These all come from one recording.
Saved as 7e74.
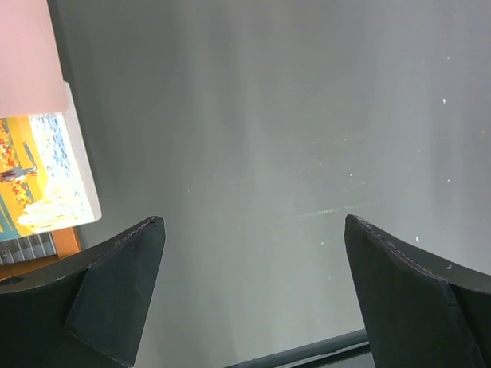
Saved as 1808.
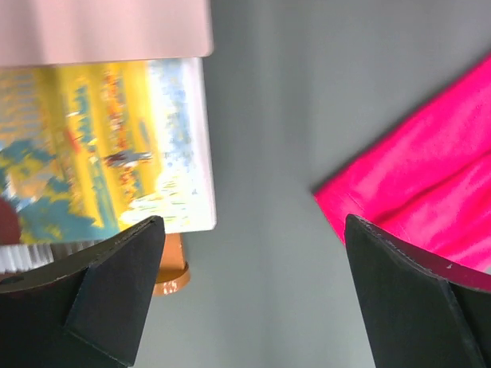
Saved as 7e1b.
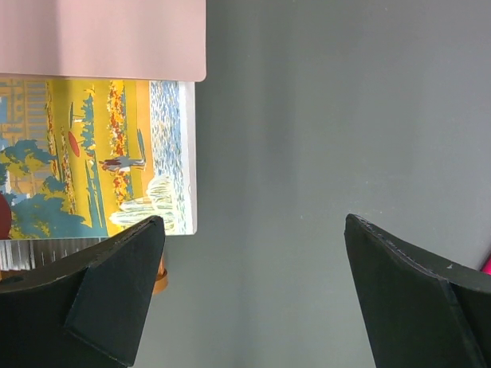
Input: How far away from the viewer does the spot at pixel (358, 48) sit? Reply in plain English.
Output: 0.276m, roughly.
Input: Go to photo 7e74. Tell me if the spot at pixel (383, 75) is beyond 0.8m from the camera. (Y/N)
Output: N.
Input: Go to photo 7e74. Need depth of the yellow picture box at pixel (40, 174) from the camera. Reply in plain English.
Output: 0.271m.
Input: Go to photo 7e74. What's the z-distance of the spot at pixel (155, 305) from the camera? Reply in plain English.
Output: I'd say 0.369m.
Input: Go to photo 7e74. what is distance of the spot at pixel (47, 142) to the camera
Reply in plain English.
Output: The depth is 0.266m.
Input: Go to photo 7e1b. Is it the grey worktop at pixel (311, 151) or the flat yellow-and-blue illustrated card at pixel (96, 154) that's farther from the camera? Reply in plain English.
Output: The grey worktop is further.
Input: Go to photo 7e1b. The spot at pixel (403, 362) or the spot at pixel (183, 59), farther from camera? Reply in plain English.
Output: It would be the spot at pixel (183, 59).
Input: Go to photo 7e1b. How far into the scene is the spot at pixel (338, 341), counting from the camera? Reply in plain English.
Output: 0.315m, roughly.
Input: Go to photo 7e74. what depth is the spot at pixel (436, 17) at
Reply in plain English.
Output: 0.366m from the camera.
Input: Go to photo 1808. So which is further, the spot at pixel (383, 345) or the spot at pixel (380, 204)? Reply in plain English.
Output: My answer is the spot at pixel (380, 204).
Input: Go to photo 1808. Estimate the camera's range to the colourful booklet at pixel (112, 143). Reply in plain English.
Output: Close to 0.205m.
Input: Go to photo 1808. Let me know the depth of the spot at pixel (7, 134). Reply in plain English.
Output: It's 0.205m away.
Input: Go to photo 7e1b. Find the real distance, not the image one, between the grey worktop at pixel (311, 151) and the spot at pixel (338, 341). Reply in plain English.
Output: approx 0.197m
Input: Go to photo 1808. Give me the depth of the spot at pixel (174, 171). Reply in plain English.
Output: Its depth is about 0.210m.
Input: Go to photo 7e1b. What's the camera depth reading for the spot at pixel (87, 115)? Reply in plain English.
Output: That's 0.226m.
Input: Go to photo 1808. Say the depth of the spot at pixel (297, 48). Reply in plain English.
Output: It's roughly 0.236m from the lens.
